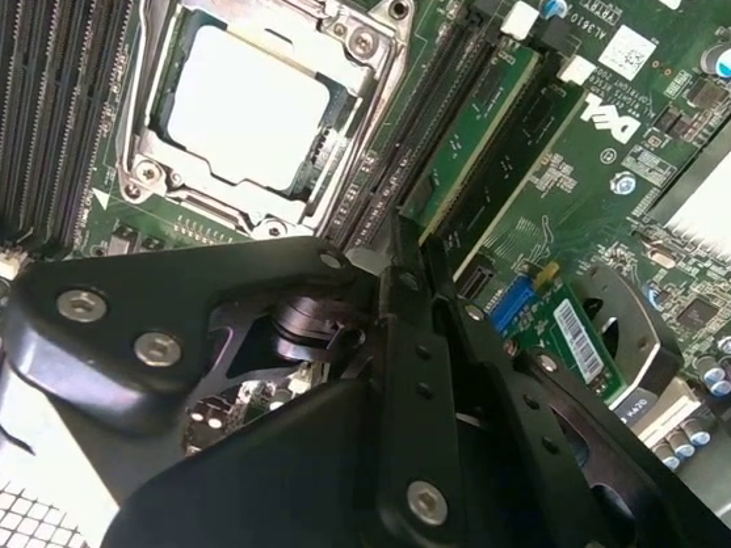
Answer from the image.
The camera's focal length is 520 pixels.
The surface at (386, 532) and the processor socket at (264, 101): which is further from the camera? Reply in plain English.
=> The processor socket at (264, 101), by depth.
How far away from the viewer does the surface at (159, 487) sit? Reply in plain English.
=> The surface at (159, 487) sits about 2.4 in away.
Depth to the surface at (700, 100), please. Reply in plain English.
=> About 6.2 in.
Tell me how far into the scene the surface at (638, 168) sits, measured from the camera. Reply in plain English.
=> Around 6.7 in.
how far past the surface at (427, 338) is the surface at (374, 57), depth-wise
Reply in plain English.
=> The surface at (374, 57) is 2.1 in farther back.
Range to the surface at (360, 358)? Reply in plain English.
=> It's roughly 4.1 in from the lens.
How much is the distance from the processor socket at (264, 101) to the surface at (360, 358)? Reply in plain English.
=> roughly 3.7 in
